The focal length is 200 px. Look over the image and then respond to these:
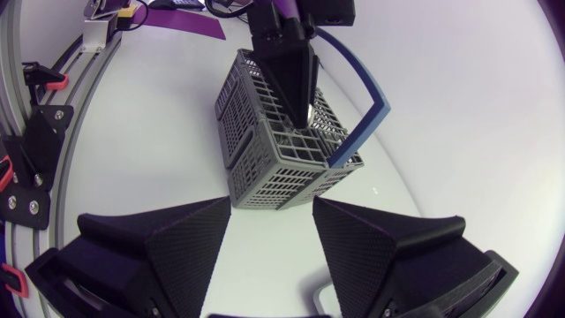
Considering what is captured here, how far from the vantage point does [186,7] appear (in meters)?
0.66

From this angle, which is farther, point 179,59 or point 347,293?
point 179,59

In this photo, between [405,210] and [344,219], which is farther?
[405,210]

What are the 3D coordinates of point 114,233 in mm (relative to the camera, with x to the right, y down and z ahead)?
(-46, 24, 40)

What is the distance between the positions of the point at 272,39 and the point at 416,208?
2.357 ft

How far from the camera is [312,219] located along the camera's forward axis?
30.9cm

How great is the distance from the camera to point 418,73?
1.909 feet

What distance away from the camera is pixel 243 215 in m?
0.26

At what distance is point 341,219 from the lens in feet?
0.26

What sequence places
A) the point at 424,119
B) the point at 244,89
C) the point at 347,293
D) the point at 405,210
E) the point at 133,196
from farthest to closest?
the point at 424,119 → the point at 405,210 → the point at 244,89 → the point at 133,196 → the point at 347,293

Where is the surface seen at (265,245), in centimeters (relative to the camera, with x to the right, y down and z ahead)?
(-1.2, 12.6, 24.2)

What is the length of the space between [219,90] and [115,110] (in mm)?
220

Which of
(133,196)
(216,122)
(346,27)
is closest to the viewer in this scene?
(133,196)

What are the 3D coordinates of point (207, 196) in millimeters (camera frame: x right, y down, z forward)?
(-86, 62, 246)

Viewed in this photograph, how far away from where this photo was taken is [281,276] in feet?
0.73

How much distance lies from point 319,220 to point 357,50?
942 mm

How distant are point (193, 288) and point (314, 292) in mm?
199

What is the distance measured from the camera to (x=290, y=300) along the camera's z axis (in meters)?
0.20

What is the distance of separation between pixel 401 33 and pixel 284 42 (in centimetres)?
80.4

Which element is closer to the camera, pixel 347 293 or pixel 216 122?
pixel 347 293

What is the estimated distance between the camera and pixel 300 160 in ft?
0.65

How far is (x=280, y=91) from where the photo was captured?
0.620ft

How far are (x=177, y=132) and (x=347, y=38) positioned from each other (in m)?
0.93
